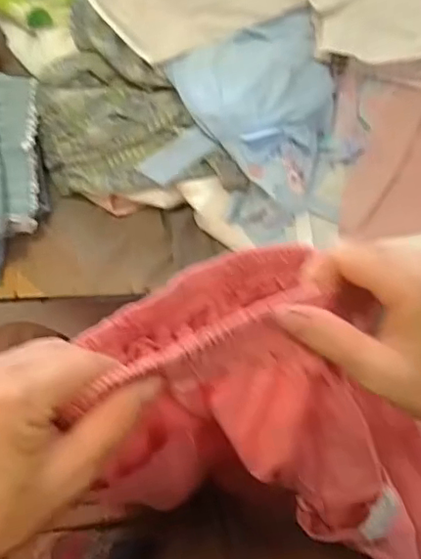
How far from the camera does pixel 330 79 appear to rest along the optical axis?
2.294ft

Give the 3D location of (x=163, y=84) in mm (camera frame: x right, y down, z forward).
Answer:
(-56, -235, 658)

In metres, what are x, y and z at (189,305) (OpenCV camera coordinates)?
(-0.014, 0.016, 0.361)

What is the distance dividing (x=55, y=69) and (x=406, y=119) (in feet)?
1.464

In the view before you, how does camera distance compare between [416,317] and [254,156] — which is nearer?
[416,317]

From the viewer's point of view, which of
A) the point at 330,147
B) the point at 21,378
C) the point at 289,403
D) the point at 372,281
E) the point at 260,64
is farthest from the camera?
the point at 330,147

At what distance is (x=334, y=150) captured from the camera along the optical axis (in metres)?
0.741

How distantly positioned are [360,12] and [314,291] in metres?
0.521

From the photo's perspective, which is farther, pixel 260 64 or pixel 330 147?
pixel 330 147

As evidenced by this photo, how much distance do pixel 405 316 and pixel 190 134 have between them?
0.462 m

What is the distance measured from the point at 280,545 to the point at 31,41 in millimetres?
631

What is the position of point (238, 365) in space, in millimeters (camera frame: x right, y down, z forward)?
(14, 44, 294)

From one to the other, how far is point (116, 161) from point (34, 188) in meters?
0.109

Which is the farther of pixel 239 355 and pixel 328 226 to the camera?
pixel 328 226

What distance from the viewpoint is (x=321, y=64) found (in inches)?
27.01

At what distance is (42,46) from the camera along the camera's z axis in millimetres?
692

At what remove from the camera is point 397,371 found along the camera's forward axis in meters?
0.273

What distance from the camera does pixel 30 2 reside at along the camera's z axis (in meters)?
0.662

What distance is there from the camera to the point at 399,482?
463mm

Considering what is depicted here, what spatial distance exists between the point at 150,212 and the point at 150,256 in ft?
0.194

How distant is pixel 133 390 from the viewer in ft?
0.878

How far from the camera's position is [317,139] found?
743mm

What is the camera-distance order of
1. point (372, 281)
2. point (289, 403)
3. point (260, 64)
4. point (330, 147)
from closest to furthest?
1. point (372, 281)
2. point (289, 403)
3. point (260, 64)
4. point (330, 147)
